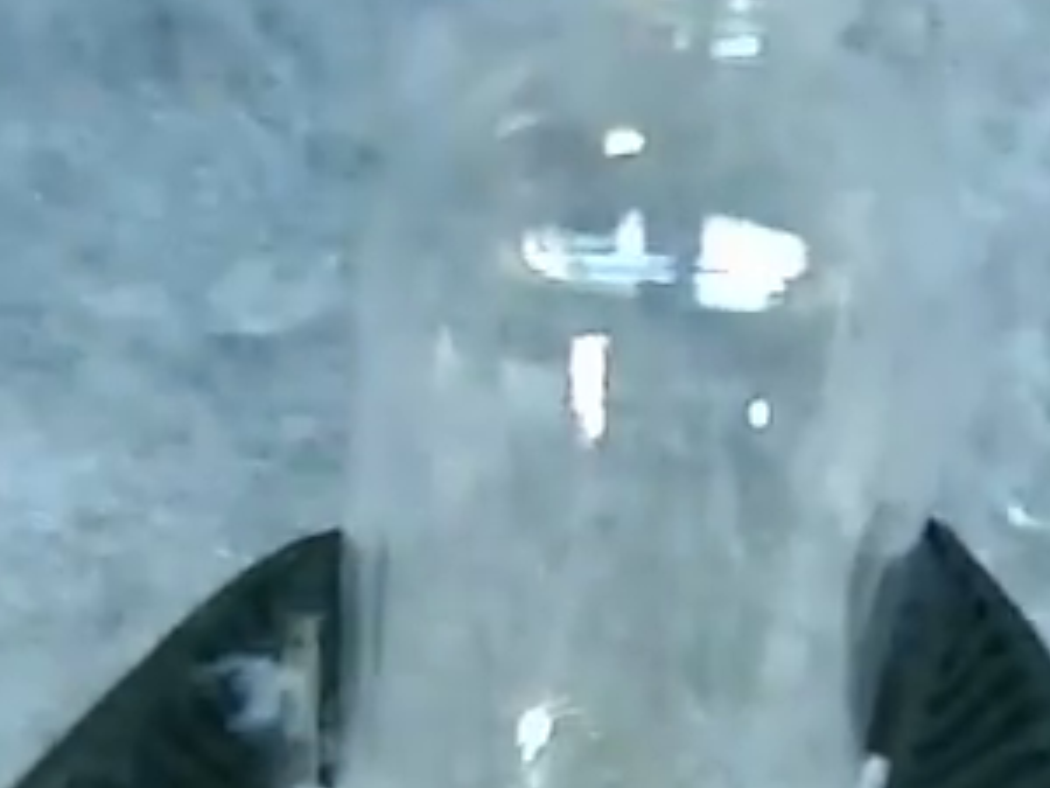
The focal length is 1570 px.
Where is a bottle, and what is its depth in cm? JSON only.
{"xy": [635, 460], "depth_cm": 12.3}
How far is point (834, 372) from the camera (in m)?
0.120
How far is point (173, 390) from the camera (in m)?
0.130
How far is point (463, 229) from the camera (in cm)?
11.9
